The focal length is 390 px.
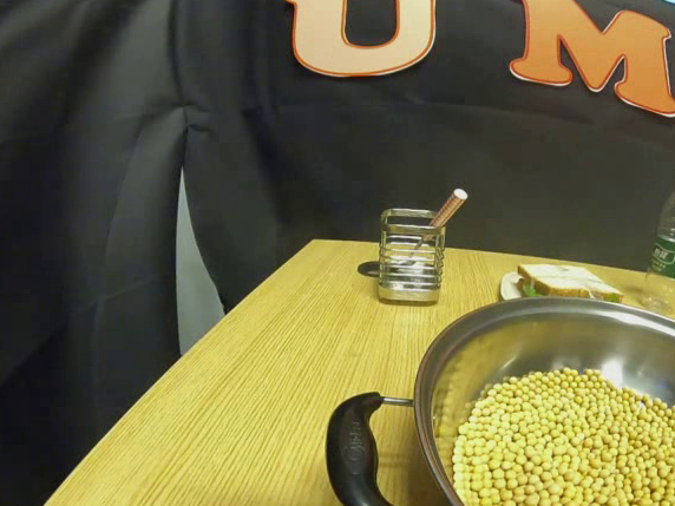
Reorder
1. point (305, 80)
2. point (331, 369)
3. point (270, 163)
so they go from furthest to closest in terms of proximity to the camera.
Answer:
1. point (270, 163)
2. point (305, 80)
3. point (331, 369)

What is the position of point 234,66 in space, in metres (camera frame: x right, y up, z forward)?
(-0.239, 0.496, 0.745)

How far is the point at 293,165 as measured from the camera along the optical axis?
0.82m

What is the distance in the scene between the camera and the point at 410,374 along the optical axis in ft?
0.97

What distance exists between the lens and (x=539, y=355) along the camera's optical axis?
26.9cm

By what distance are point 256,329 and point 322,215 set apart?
509 mm

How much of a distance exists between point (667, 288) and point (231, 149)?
0.87 metres

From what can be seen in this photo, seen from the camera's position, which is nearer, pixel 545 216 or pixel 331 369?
pixel 331 369

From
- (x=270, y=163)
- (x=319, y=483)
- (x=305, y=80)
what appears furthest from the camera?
(x=270, y=163)

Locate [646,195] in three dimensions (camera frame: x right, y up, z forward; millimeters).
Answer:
(610, 177, 573)

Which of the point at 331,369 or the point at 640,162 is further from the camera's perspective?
the point at 640,162

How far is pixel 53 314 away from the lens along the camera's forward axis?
489mm

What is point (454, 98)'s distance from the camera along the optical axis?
66.0 cm

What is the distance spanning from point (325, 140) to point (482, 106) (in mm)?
328

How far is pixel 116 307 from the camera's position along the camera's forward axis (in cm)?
60.3

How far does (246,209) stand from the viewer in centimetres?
84.2

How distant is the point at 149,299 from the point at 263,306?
0.37 m

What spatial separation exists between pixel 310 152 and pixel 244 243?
0.27 metres

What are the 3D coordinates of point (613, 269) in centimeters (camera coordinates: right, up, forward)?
(53.1, -0.8, 59.4)

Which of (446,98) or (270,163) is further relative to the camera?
(270,163)

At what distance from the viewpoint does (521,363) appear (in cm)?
26.5

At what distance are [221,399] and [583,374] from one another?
305 mm

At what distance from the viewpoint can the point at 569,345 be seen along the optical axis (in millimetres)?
270
